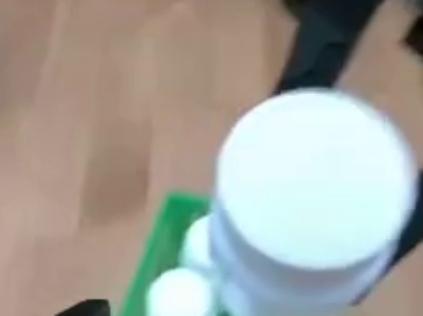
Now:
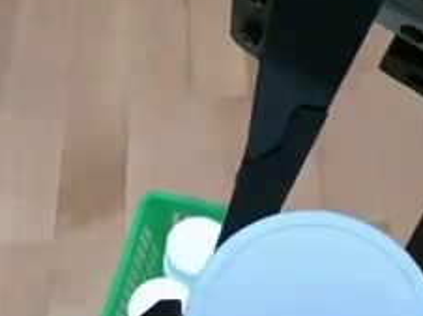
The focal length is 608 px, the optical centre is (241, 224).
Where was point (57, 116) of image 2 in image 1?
[85, 121]
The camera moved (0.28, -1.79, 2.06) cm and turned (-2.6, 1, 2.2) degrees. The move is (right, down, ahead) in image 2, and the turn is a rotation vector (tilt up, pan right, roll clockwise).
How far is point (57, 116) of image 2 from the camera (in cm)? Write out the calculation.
Match in image 1: (85, 121)
Lens distortion: small
Without the rotation = (85, 121) rotated by (2.6, -1, -2.2) degrees = (68, 98)
Disparity in y = 98 - 116 = -18 px
Pixels from centre = 98 - 224 = -126 px
Depth = (focal length * move down - pixels from centre * move ahead) / disparity = (608 * (-1.79) - (-126) * 2.06) / (-18) = (-1088.32 - (-259.56)) / (-18) = -828.76 / (-18) = 46.0 cm
